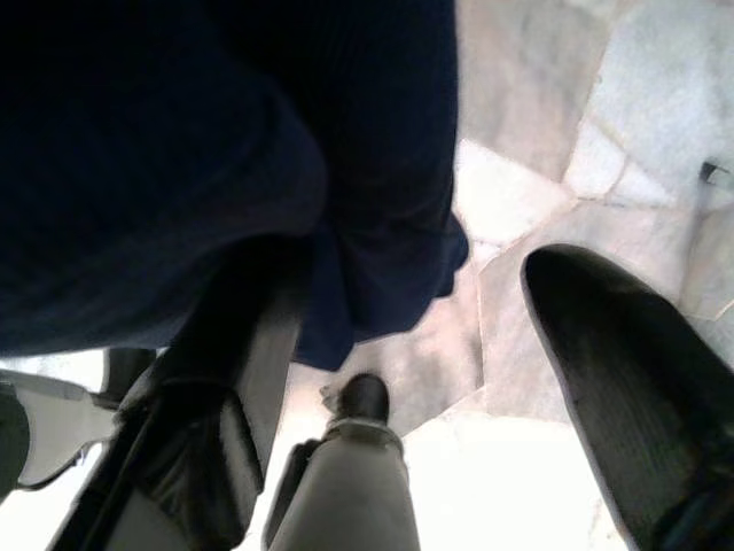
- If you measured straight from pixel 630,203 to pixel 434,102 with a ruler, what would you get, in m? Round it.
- 0.69 m
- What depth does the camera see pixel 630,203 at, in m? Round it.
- 0.66 m
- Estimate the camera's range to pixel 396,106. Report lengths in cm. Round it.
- 7 cm
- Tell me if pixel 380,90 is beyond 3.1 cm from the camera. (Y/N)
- Y
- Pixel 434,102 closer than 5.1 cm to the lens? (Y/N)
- N
